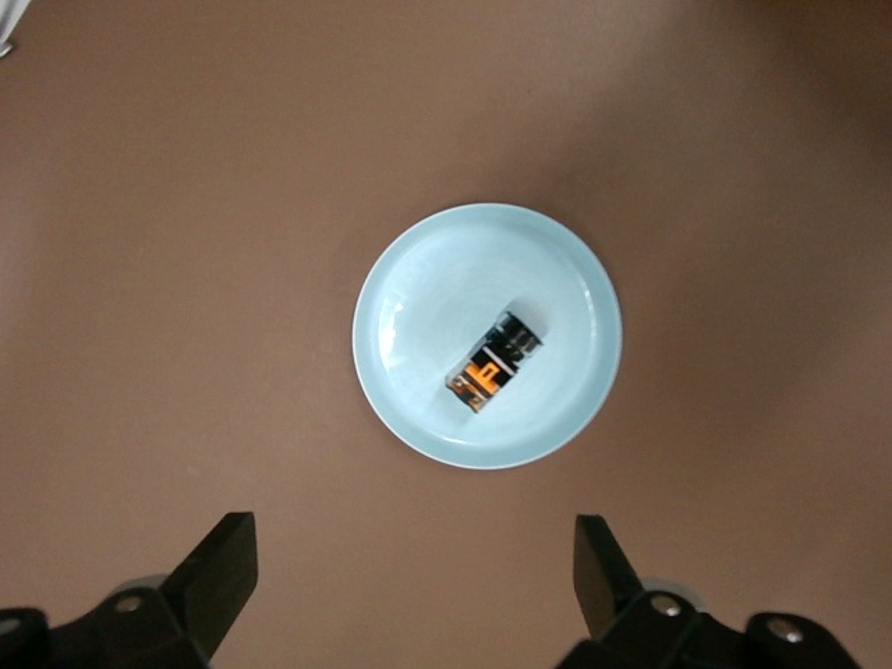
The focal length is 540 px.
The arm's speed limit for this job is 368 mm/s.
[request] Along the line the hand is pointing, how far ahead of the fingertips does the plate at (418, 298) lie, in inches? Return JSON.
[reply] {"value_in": 9}
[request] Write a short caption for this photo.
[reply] A small dark-capped bottle lies on a pale blue plate in front of an open gripper.
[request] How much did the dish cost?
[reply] The photo doesn't show what the dish cost, so I can't tell.
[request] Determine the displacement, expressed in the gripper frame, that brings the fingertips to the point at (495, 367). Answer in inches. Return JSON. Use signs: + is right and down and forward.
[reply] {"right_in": 2, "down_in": -1, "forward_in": 8}
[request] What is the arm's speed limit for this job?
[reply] The arm's speed limit is 368 mm/s.
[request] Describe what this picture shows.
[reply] Seen from above, a small bottle with a black and orange label lies on a round light blue plate on a plain brown surface, with two black gripper fingers at the bottom edge.
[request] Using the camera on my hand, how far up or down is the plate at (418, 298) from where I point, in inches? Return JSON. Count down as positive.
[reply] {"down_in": -3}
